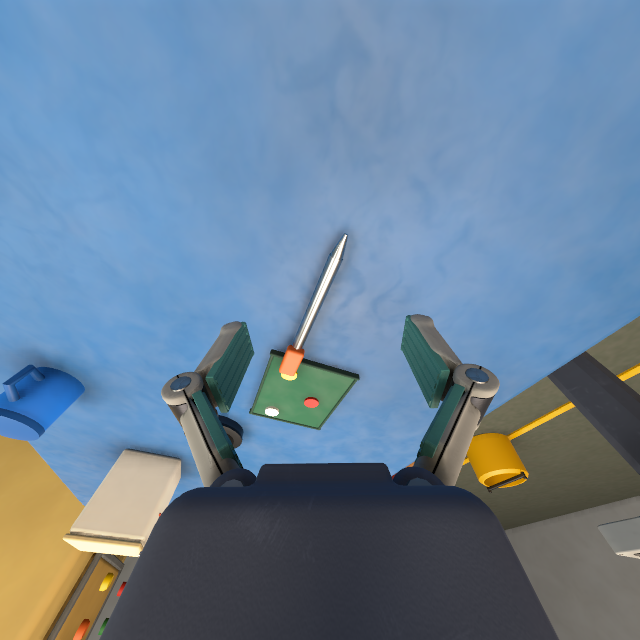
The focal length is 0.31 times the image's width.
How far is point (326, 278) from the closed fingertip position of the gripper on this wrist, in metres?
0.10

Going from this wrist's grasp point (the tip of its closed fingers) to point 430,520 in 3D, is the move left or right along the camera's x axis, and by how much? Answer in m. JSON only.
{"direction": "right", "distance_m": 0.017}

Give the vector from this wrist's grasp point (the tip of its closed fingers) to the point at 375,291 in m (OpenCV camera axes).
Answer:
(0.056, -0.040, 0.108)

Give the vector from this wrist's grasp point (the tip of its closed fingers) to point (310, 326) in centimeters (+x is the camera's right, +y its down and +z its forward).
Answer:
(-1.4, -0.3, 12.4)

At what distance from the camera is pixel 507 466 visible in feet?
5.87

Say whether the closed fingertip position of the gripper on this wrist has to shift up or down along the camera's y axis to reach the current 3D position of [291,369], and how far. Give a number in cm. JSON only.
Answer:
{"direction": "down", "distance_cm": 5.3}

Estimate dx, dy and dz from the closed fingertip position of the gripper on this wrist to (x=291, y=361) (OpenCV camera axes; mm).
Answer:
(-38, 41, 147)

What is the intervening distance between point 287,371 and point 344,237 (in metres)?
0.18

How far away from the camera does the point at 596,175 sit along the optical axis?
0.18 m

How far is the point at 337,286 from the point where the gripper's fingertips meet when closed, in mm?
117

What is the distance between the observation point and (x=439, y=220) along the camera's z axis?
0.20 meters

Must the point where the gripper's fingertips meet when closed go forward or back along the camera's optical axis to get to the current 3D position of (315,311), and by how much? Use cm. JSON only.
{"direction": "forward", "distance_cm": 11.0}

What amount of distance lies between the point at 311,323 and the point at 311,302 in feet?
0.09

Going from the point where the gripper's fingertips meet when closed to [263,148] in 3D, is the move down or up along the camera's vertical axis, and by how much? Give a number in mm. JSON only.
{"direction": "up", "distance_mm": 140}

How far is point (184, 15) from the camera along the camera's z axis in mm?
137

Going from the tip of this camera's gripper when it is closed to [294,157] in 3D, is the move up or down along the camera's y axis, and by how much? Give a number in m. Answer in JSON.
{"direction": "up", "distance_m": 0.135}

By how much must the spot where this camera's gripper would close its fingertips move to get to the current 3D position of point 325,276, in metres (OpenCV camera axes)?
(0.002, -0.052, 0.085)

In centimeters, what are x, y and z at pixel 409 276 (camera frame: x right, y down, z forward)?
(9.0, -4.4, 23.2)

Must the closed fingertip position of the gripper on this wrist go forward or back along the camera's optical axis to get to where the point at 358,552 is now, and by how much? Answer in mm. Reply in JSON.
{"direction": "back", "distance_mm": 96}
